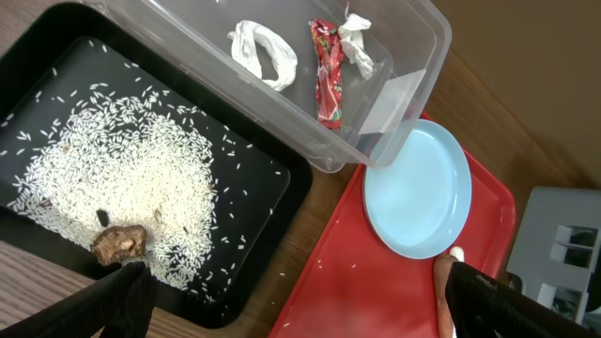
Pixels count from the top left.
Gripper frame: the black tray at 51,46's up/down offset from the tool axis? Answer: Up by 5.4 centimetres.
Compared with the jaws, is the red tray at 363,300 on the left or the right? Answer: Right.
Sideways move to line up with the black tray at 51,46, please. Answer: Left by 21.3 centimetres.
Measure how far the red tray at 363,300 sits above or below the gripper's centerline in the wrist view. Answer: Down by 24.5 centimetres.
whats the distance gripper tips -> the pale blue bowl at 418,191 Answer: 36.5 centimetres.
how far do I still have to push forward to be even with the black tray at 51,46 Answer: 20.6 centimetres.
